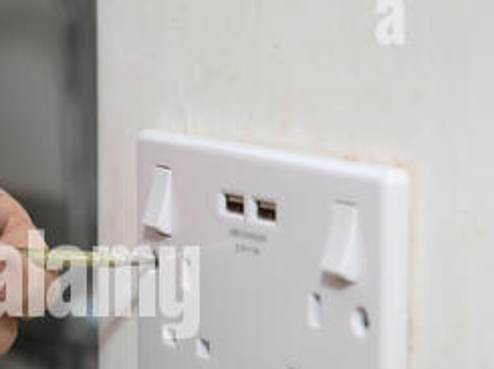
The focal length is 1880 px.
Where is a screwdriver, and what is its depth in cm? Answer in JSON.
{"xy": [35, 255], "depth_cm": 65.2}
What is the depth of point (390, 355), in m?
0.537
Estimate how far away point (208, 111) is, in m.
0.606
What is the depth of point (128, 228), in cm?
65.0
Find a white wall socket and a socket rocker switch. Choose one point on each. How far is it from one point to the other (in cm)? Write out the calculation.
White wall socket: pixel (287, 293), depth ≈ 56.7 cm
Socket rocker switch: pixel (343, 247), depth ≈ 54.1 cm
Gap across the image ≈ 1.9 cm
Depth gap = 56.7 − 54.1 = 2.6 cm
Distance = √(gap across the image² + depth gap²) = √(1.9² + 2.6²) = 3.2 cm
